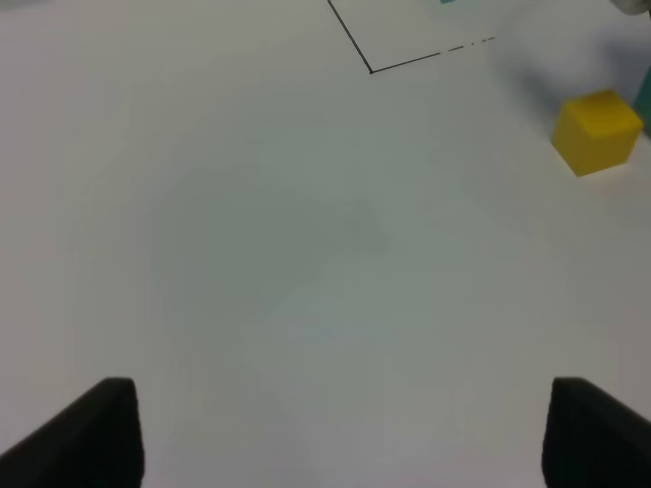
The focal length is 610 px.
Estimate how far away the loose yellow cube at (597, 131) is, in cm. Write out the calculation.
Real span ~ 5.3 cm
Endpoints: (586, 95), (608, 168)
Span in pixels = sqrt((608 - 586)**2 + (168 - 95)**2) = 76 px
Depth = focal length * real span / span in pixels = 610 * 5.3 / 76 = 42.5 cm
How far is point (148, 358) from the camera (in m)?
0.36
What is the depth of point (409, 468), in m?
0.32
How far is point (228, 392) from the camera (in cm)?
34.6
